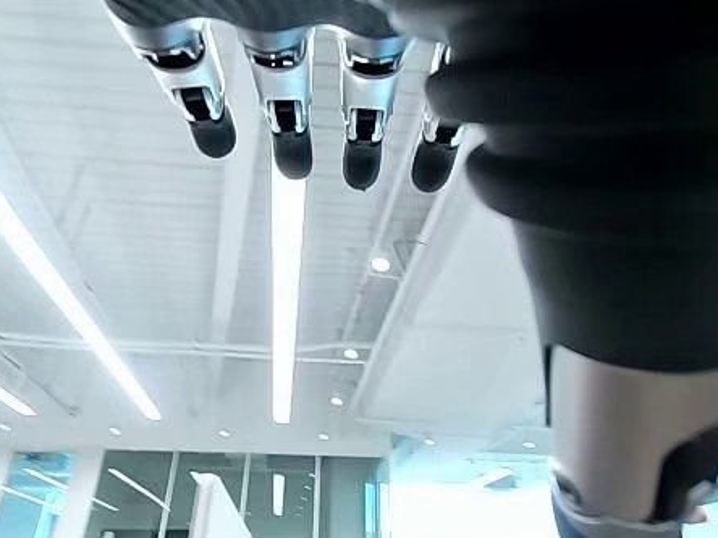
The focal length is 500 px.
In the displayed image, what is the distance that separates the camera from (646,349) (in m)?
0.06

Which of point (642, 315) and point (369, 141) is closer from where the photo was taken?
point (642, 315)

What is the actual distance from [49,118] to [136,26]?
1.90 metres

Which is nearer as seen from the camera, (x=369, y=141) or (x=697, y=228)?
(x=697, y=228)

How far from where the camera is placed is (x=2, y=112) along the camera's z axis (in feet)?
5.28

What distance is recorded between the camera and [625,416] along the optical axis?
0.07m

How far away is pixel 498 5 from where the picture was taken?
2.17 inches

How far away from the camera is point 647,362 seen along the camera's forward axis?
0.06m

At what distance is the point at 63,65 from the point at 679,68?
5.934 feet

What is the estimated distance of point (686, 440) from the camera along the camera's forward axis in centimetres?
6.7

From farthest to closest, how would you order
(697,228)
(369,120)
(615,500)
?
1. (369,120)
2. (615,500)
3. (697,228)

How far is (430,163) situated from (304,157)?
45mm

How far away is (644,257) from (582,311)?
1.0cm

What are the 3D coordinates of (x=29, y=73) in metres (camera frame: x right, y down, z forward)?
(-0.993, -0.590, 1.509)

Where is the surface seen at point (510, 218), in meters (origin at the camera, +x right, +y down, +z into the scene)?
(0.019, -0.006, 0.067)

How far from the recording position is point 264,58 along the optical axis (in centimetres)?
13.3

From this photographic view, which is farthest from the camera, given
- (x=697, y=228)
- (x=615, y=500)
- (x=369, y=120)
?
(x=369, y=120)

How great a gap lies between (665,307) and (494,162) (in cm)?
2.6

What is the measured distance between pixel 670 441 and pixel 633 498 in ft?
0.04

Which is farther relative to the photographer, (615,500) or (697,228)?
(615,500)

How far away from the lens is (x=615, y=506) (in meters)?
0.07

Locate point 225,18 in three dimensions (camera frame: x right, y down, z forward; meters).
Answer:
(-0.023, -0.042, 0.087)

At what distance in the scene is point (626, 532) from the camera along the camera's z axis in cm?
7.9
